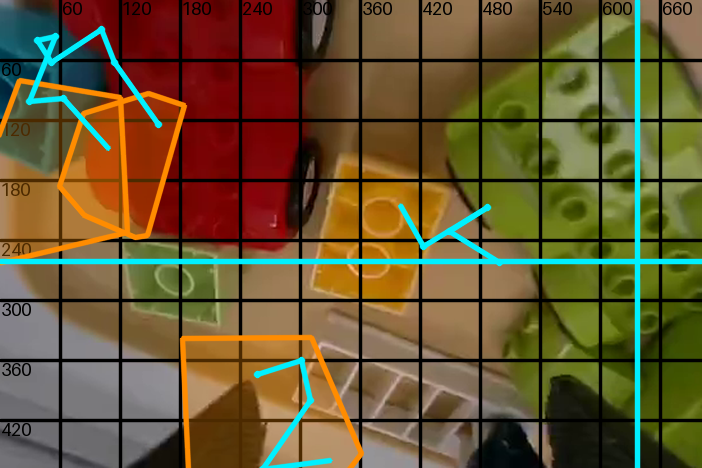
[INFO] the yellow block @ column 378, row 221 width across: 0.031 metres
